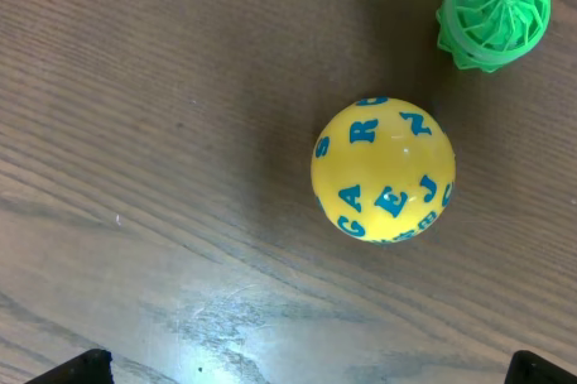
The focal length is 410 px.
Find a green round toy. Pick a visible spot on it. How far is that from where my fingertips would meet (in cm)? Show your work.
Where the fingertips would meet: pixel (299, 373), depth ≈ 9.5 cm
Green round toy: pixel (493, 29), depth ≈ 19.7 cm
Forward = object depth - fingertip depth = 19.7 - 9.5 = 10.2 cm
Right of the fingertips ≈ 9.3 cm
Down from the fingertips ≈ -13.0 cm
Straight-line distance = √(forward² + right² + down²) = √(10.2² + 9.3² + (-13.0)²) = 19.0 cm
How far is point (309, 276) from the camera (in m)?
0.228
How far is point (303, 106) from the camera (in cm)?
22.4
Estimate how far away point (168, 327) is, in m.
0.229
